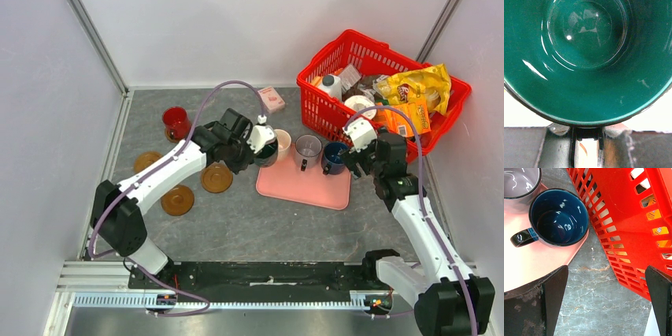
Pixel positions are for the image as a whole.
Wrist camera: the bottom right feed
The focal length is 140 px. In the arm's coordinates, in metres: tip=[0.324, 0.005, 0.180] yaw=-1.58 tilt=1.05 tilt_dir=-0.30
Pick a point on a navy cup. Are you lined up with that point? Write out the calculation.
Navy cup: at (558, 217)
Where the gripper would land if lowered straight down: (571, 267)
Error right in the image ≈ -0.033 m
Error up in the image ≈ 0.104 m
Image right, in the arm's axes = (cos(yaw), sin(yaw)) = (cos(-1.58), sin(-1.58)) = (-0.009, -1.000)
Image up, in the arm's axes = (-sin(yaw), cos(yaw)) = (1.000, -0.009)
Move = error right × image right + error up × image up = -0.033 × (-0.009, -1.000) + 0.104 × (1.000, -0.009) = (0.104, 0.032) m
New position = tip + move = (0.324, 0.005) + (0.104, 0.032) = (0.428, 0.037) m
Length of the move = √(0.104² + 0.032²) = 0.109 m
Lined up (within 0.02 m)? 0.109 ≥ 0.02, so no
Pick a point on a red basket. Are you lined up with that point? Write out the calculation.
Red basket: at (643, 220)
Where the gripper would land if lowered straight down: (571, 267)
Error right in the image ≈ 0.041 m
Error up in the image ≈ 0.055 m
Image right, in the arm's axes = (cos(yaw), sin(yaw)) = (cos(-1.58), sin(-1.58)) = (-0.009, -1.000)
Image up, in the arm's axes = (-sin(yaw), cos(yaw)) = (1.000, -0.009)
Move = error right × image right + error up × image up = 0.041 × (-0.009, -1.000) + 0.055 × (1.000, -0.009) = (0.055, -0.041) m
New position = tip + move = (0.324, 0.005) + (0.055, -0.041) = (0.379, -0.036) m
Length of the move = √(0.055² + (-0.041)²) = 0.069 m
Lined up (within 0.02 m)? 0.069 ≥ 0.02, so no
